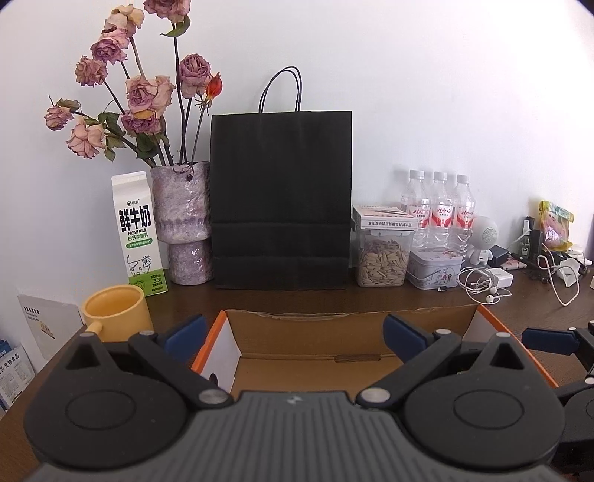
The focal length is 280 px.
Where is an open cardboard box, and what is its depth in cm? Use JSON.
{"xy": [353, 318], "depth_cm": 30.6}
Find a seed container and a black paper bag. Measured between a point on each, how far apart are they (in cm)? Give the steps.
Seed container: at (382, 255), depth ≈ 49.6 cm
Black paper bag: at (280, 200), depth ≈ 47.8 cm
Gap in the image plane ≈ 21.0 cm
Depth gap = 49.6 - 47.8 = 1.8 cm
Total distance = √(gap in the image plane² + depth gap²) = √(21.0² + 1.8²) = 21.1 cm
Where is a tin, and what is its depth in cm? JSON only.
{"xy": [434, 268], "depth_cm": 48.7}
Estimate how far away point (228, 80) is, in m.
0.51
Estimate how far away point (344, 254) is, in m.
0.50
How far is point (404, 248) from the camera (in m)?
0.49
